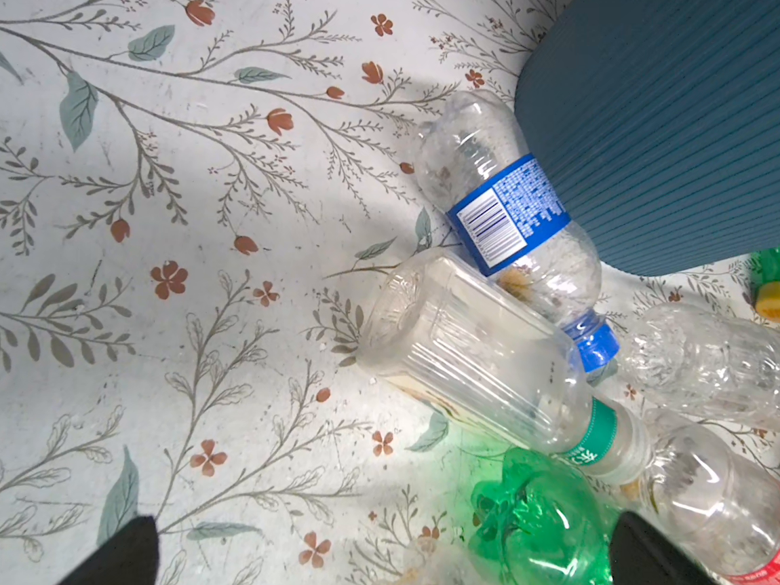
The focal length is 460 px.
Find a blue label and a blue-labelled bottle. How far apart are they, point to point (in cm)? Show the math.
Blue label: pixel (511, 216), depth ~ 23.7 cm
Blue-labelled bottle: pixel (479, 173), depth ~ 23.9 cm
Gap in the image plane ~ 2.7 cm
Depth gap = 23.9 - 23.7 = 0.2 cm
Distance = sqrt(gap in the image plane**2 + depth gap**2) = sqrt(2.7**2 + 0.2**2) = 2.7 cm
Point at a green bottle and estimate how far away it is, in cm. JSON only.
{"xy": [542, 521], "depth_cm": 19.8}
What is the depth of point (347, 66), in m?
0.29
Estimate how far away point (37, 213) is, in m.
0.20
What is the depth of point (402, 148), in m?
0.29
